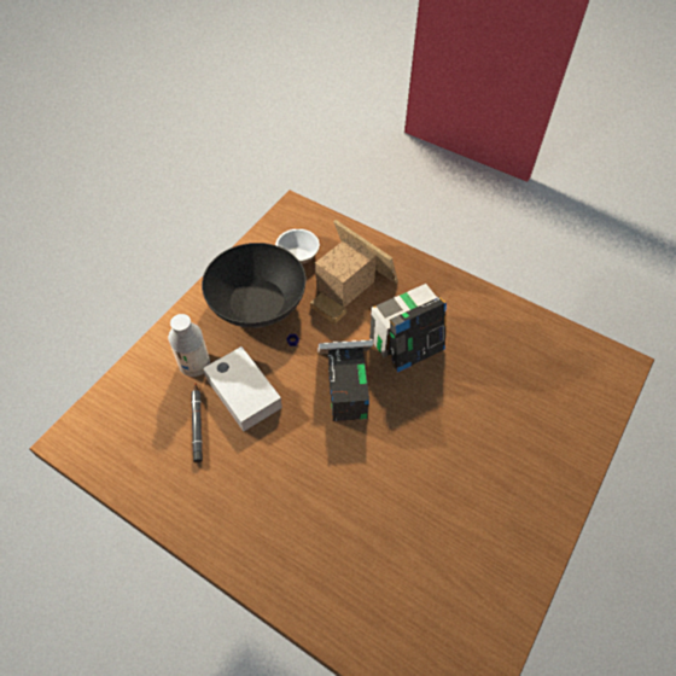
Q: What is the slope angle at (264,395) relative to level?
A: 0°
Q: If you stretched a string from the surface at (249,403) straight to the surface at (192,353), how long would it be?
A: 121 mm
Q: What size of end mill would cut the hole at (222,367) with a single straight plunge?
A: 20 mm
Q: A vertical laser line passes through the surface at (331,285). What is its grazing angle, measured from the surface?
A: 0°
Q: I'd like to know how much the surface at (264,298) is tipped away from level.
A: 0°
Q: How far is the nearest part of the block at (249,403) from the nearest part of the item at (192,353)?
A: 11 mm
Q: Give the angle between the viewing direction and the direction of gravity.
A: 35°
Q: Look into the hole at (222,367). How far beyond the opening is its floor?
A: 13 mm
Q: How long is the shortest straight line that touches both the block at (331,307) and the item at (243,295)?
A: 25 mm
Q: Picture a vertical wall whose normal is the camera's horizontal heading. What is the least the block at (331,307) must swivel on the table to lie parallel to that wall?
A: 39°
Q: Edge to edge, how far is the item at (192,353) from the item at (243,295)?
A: 46 mm
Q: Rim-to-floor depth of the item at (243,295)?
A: 56 mm
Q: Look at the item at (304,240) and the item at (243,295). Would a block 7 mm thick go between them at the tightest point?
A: yes
